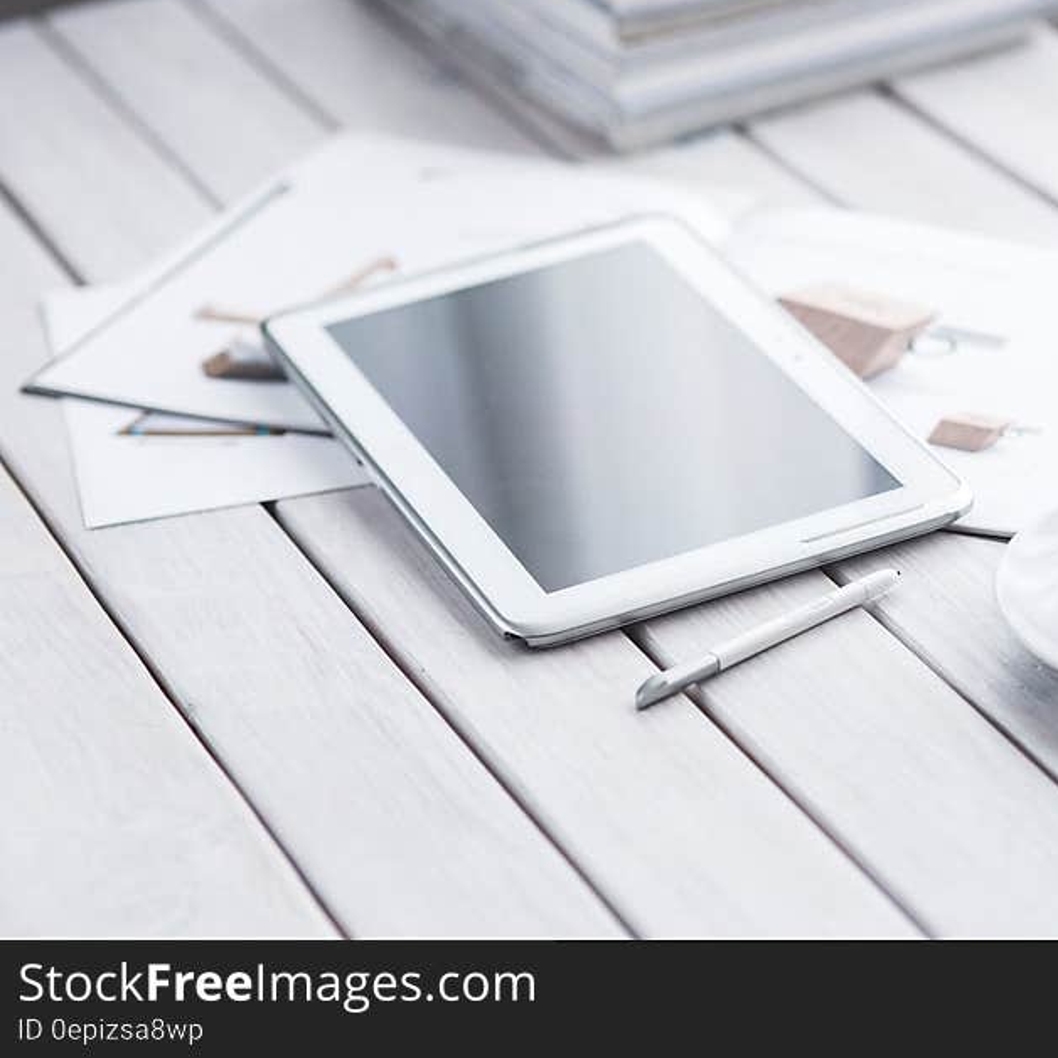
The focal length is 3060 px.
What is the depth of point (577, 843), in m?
0.925
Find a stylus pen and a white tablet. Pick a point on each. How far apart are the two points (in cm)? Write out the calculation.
Stylus pen: at (767, 637), depth ≈ 99.2 cm
White tablet: at (609, 430), depth ≈ 107.2 cm
Difference in the image plane ≈ 8.8 cm
Depth difference = 107.2 − 99.2 = 8.0 cm
Straight-line distance = √(difference in the image plane² + depth difference²) = √(8.8² + 8.0²) = 11.9 cm
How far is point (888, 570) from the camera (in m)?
1.028
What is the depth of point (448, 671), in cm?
99.3
